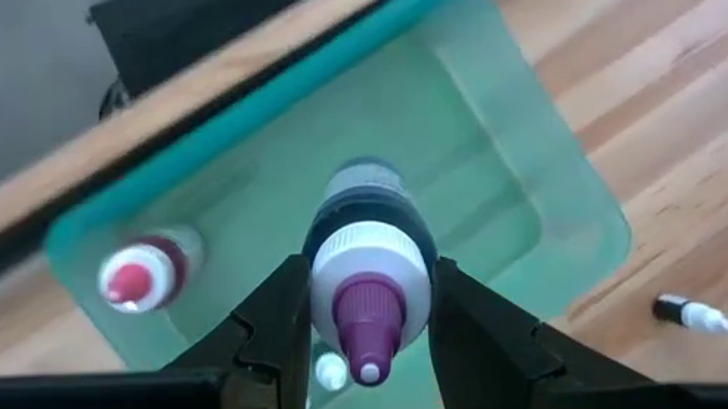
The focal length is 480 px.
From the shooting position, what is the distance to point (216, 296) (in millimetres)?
289

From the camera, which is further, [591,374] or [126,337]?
[126,337]

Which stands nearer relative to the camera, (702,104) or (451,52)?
(451,52)

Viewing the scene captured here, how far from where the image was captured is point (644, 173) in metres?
0.345

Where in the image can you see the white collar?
(371,257)

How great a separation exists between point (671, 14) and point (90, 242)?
0.412 metres

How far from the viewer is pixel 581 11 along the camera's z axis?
33.3cm

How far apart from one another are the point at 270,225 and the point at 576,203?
20.8cm

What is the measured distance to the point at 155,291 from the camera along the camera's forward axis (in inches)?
7.56

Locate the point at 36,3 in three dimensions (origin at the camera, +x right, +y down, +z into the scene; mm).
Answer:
(-686, -420, 952)

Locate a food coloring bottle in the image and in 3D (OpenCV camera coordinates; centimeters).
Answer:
(365, 213), at (0.0, 0.2, 11.3)

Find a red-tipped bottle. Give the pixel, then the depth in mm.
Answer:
(136, 276), 185 mm

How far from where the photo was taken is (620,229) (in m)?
0.274

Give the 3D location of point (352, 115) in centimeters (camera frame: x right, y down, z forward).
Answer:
(-0.8, -5.6, 30.3)

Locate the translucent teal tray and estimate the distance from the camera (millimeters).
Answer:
(511,154), 326 millimeters

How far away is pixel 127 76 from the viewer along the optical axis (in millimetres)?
567

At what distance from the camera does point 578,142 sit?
0.336 metres

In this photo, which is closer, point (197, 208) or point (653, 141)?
point (197, 208)

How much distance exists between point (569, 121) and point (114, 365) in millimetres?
334

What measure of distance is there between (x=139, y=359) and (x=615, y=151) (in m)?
0.341

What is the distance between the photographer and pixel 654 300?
0.348m
